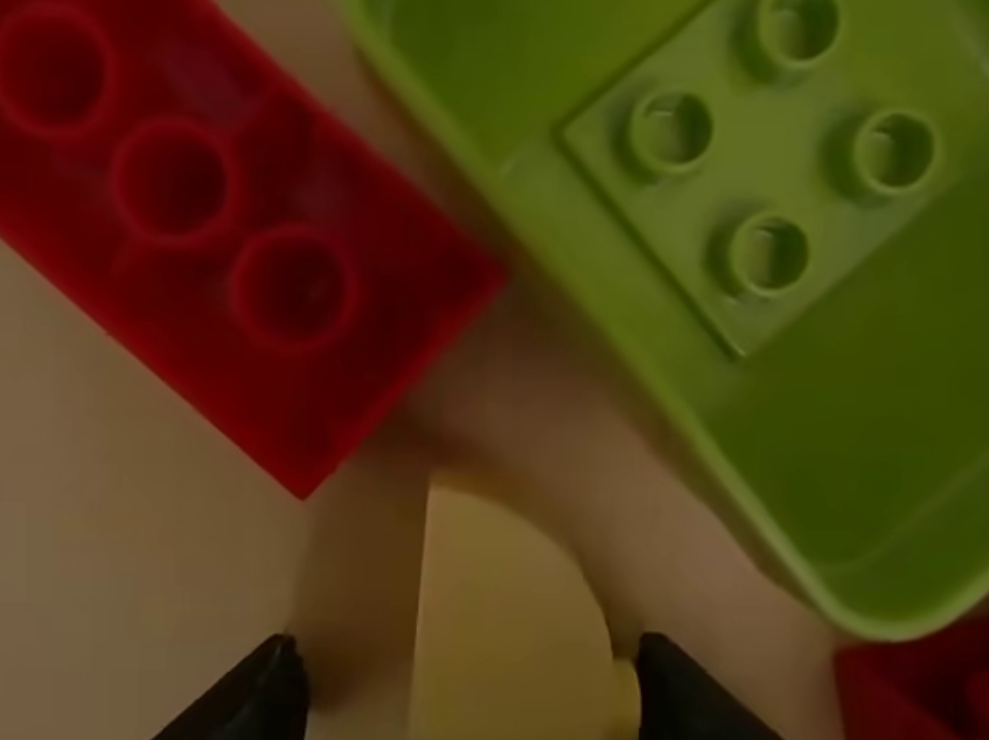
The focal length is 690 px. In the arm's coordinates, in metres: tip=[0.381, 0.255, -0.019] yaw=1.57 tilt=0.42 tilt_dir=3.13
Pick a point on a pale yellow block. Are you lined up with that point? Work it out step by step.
Pale yellow block: pixel (515, 683)
Where the gripper would land: (461, 674)
Error right in the picture ≈ 0.006 m
Error up in the picture ≈ 0.005 m
Picture right, in the arm's axes = (cos(yaw), sin(yaw)) = (cos(1.57), sin(1.57)) = (0.001, 1.000)
Picture up, in the arm's axes = (-sin(yaw), cos(yaw)) = (-1.000, 0.001)
Move = error right × picture right + error up × picture up = 0.006 × (0.001, 1.000) + 0.005 × (-1.000, 0.001) = (-0.005, 0.006) m
New position = tip + move = (0.381, 0.255) + (-0.005, 0.006) = (0.376, 0.261) m
Distance to move = √((-0.005)² + 0.006²) = 0.008 m
Lined up (within 0.02 m)? 0.008 < 0.02, so yes
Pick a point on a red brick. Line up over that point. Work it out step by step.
Red brick: pixel (233, 228)
Where the gripper would land: (461, 674)
Error right in the picture ≈ -0.024 m
Error up in the picture ≈ 0.057 m
Picture right, in the arm's axes = (cos(yaw), sin(yaw)) = (cos(1.57), sin(1.57)) = (0.001, 1.000)
Picture up, in the arm's axes = (-sin(yaw), cos(yaw)) = (-1.000, 0.001)
Move = error right × picture right + error up × picture up = -0.024 × (0.001, 1.000) + 0.057 × (-1.000, 0.001) = (-0.057, -0.024) m
New position = tip + move = (0.381, 0.255) + (-0.057, -0.024) = (0.324, 0.231) m
Distance to move = √((-0.057)² + (-0.024)²) = 0.062 m
Lined up before the move (within 0.02 m)? 0.062 ≥ 0.02, so no
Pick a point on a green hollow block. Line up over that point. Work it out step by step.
Green hollow block: pixel (862, 404)
Where the gripper would land: (461, 674)
Error right in the picture ≈ 0.041 m
Error up in the picture ≈ 0.037 m
Picture right, in the arm's axes = (cos(yaw), sin(yaw)) = (cos(1.57), sin(1.57)) = (0.001, 1.000)
Picture up, in the arm's axes = (-sin(yaw), cos(yaw)) = (-1.000, 0.001)
Move = error right × picture right + error up × picture up = 0.041 × (0.001, 1.000) + 0.037 × (-1.000, 0.001) = (-0.037, 0.041) m
New position = tip + move = (0.381, 0.255) + (-0.037, 0.041) = (0.344, 0.296) m
Distance to move = √((-0.037)² + 0.041²) = 0.055 m
Lined up before the move (within 0.02 m)? 0.055 ≥ 0.02, so no
